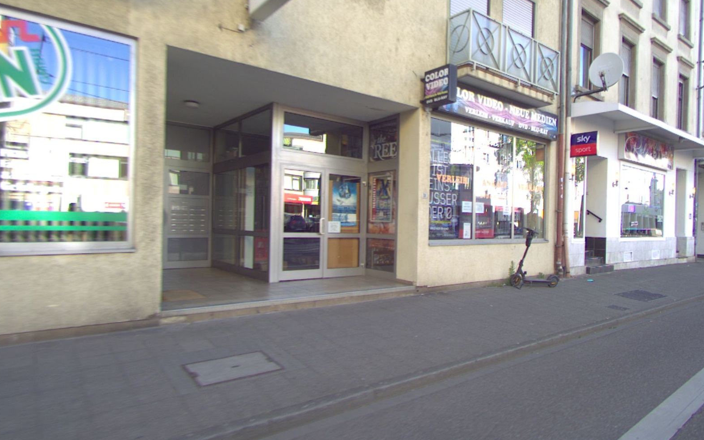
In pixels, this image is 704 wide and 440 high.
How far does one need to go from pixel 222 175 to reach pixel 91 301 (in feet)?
17.7

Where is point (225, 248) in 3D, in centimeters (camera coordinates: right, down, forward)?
(-281, 60, 1000)

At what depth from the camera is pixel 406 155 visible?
7.99m

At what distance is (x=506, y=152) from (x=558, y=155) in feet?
4.96

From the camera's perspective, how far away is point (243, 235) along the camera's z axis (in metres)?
8.78

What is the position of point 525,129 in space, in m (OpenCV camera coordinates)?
(3.74, -1.87, 9.39)

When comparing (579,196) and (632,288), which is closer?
(632,288)

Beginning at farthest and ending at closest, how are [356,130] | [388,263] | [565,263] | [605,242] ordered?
[605,242]
[565,263]
[356,130]
[388,263]

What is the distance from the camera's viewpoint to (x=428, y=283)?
310 inches

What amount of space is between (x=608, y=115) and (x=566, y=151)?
2.49m

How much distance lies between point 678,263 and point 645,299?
781cm

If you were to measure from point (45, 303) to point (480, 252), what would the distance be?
23.0ft

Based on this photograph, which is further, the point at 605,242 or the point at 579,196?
the point at 605,242

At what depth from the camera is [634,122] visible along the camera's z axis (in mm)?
11906

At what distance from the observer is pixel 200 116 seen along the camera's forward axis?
9114mm

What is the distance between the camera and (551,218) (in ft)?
33.9

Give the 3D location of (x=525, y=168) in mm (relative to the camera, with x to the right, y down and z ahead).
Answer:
(4335, -1245, 10846)

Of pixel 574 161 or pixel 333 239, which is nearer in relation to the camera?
pixel 333 239

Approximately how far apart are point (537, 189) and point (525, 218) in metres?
0.77

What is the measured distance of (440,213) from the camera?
8636 mm

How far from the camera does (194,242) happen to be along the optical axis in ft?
32.3

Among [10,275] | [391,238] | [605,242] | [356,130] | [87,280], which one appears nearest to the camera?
[10,275]

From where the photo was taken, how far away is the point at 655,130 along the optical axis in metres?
13.8
